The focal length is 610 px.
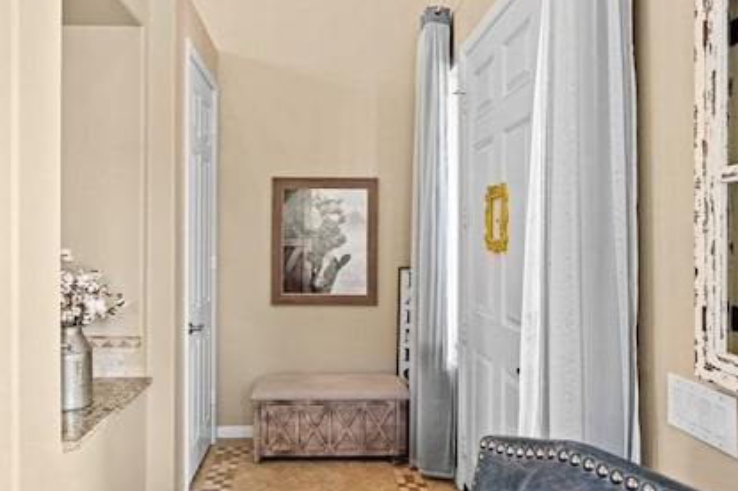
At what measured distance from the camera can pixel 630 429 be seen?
155cm

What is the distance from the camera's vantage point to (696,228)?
1385 mm

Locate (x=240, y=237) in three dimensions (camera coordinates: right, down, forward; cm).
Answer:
(-93, -6, 432)

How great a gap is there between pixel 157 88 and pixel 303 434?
7.38 ft

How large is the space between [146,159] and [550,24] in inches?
78.0

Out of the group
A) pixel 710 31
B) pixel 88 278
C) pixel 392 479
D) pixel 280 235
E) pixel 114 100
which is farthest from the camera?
pixel 280 235

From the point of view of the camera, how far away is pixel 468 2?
3459 millimetres

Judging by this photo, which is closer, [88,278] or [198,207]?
[88,278]

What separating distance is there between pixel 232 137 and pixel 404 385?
211 centimetres

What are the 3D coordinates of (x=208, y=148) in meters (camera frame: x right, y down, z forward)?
(-1.07, -0.64, 3.95)

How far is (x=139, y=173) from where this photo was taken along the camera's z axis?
2.85 meters

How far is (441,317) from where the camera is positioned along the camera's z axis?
12.1 ft

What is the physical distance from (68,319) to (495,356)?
1.86m

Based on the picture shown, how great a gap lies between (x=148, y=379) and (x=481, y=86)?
2.23 m

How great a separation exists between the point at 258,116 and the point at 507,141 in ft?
7.14

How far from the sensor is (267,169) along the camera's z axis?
14.3 feet

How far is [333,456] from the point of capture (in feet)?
12.6

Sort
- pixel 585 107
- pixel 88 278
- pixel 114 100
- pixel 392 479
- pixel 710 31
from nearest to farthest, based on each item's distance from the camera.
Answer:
pixel 710 31 → pixel 585 107 → pixel 88 278 → pixel 114 100 → pixel 392 479

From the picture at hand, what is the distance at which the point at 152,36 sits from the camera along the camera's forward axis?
290 centimetres

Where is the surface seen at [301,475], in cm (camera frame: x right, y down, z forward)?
(-41, 139, 362)

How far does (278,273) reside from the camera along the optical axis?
4340 millimetres

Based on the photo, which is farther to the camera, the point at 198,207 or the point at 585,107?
the point at 198,207

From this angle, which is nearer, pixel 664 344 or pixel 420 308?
pixel 664 344
